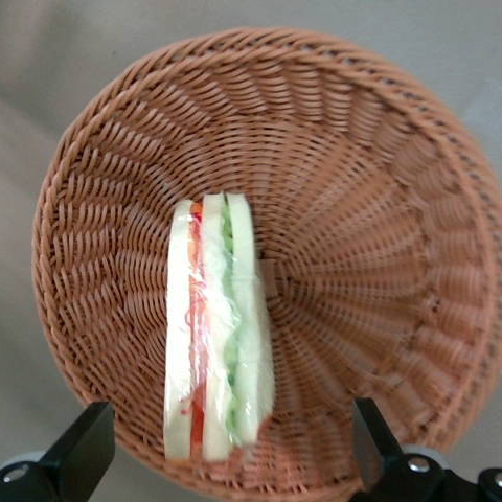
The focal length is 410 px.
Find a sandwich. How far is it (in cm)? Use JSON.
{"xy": [215, 328], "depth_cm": 20.5}
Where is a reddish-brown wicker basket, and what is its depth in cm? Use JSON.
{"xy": [383, 220], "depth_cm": 26.2}
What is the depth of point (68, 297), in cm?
28.1
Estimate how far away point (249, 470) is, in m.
0.286
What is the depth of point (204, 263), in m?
0.217
